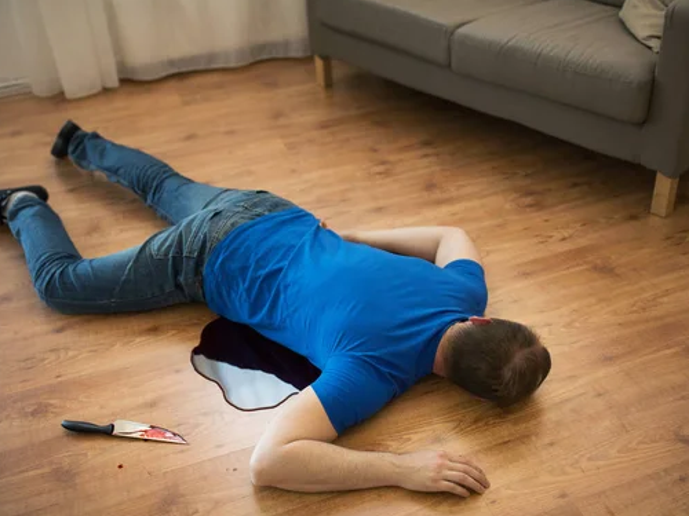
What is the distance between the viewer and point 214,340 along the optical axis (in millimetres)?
2100

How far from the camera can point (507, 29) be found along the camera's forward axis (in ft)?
8.51

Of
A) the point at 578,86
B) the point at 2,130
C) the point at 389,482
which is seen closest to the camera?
the point at 389,482

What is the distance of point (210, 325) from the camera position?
215cm

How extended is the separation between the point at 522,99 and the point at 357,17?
717 millimetres

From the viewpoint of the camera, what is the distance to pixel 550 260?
2.35 metres

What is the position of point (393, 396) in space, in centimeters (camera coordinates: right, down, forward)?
(11, 31, 185)

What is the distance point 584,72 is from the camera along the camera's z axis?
2379 millimetres

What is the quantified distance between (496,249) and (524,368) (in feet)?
2.43

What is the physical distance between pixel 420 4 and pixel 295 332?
140 cm

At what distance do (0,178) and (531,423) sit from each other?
6.46ft

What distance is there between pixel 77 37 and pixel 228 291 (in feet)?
5.59

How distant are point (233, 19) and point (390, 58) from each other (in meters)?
0.87

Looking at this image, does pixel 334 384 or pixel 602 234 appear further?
pixel 602 234

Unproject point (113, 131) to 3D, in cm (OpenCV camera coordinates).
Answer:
(-86, -47, 312)

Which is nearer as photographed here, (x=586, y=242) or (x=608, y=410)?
(x=608, y=410)

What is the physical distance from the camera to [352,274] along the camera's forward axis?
1.89 meters

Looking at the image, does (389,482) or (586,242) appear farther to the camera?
(586,242)

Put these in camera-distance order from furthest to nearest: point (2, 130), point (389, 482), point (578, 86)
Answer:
point (2, 130) > point (578, 86) > point (389, 482)

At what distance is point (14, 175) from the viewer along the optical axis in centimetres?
284

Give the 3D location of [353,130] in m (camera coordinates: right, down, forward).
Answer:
(0.03, -0.48, 3.08)

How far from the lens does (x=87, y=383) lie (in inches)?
78.6

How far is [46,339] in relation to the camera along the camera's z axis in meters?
2.13
